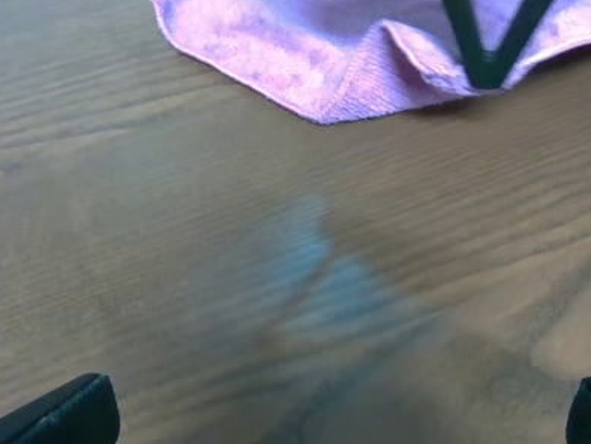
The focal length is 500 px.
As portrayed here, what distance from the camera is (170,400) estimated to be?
0.662 ft

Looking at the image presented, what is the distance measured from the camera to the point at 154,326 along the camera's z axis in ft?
0.727

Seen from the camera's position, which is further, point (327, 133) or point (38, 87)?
point (38, 87)

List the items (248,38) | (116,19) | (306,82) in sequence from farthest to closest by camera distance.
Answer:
(116,19) > (248,38) > (306,82)

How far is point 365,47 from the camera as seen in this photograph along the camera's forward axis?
0.915ft

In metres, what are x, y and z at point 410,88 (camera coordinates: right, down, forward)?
(0.065, -0.075, 0.273)

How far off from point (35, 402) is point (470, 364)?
16.1 cm

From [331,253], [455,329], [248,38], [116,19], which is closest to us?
[455,329]

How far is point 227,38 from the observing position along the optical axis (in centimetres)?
33.3

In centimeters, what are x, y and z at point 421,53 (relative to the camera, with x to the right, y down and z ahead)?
(6.7, -8.9, 25.7)

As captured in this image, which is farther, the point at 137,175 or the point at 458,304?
the point at 137,175

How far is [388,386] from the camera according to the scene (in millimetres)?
193

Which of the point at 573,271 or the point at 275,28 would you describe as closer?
the point at 573,271

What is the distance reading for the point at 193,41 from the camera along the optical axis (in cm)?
33.6

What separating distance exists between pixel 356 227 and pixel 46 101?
217 mm

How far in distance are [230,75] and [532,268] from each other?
0.211 metres

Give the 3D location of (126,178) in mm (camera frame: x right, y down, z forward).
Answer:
(-90, -23, 275)

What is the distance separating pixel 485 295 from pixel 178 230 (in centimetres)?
14.9

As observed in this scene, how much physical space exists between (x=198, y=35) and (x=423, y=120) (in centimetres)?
16.6

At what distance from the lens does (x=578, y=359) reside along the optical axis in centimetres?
18.8

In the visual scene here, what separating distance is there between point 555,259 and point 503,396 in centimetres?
7.0

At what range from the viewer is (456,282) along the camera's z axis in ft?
0.706

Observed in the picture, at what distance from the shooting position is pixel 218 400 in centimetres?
19.9
